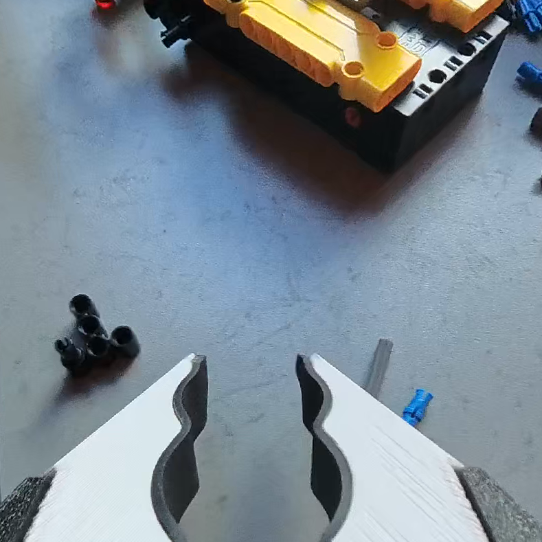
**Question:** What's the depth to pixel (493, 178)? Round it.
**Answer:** I'd say 8in.

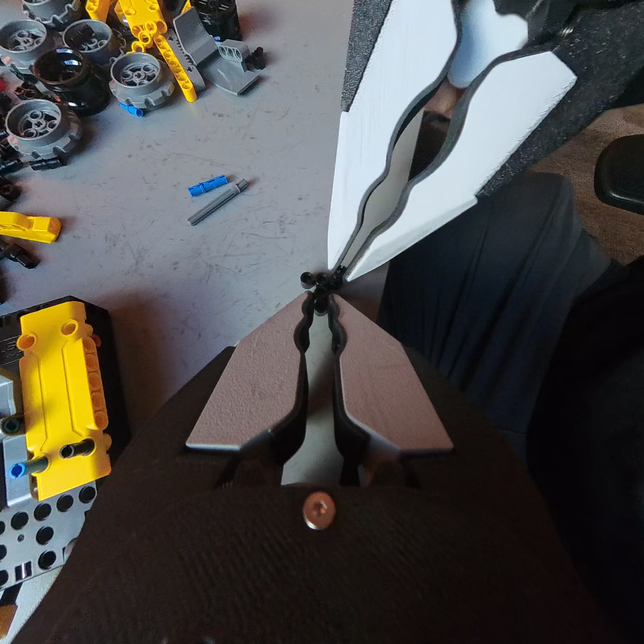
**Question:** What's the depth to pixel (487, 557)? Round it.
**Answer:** I'd say 2in.

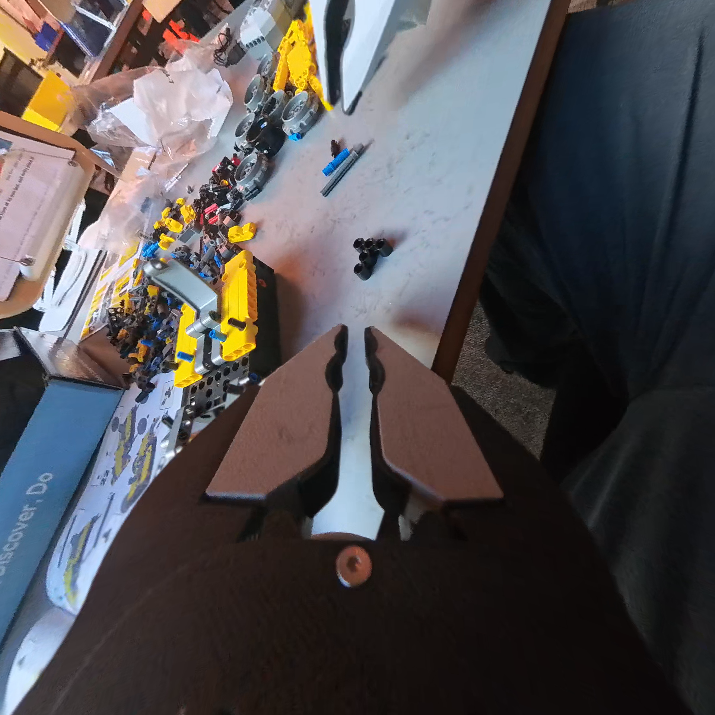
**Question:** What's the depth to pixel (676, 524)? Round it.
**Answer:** I'd say 5in.

